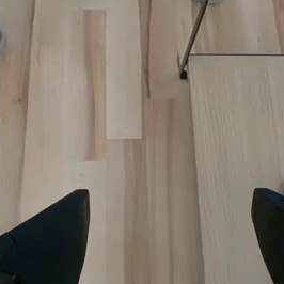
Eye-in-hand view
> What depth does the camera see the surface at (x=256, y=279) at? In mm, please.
331 millimeters
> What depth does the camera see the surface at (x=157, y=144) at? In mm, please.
407 millimeters
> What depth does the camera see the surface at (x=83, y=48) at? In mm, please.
437 millimeters
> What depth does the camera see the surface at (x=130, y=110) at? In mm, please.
417 millimeters
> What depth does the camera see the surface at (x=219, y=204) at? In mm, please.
348 millimeters
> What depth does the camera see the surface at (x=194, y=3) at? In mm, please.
464 millimeters
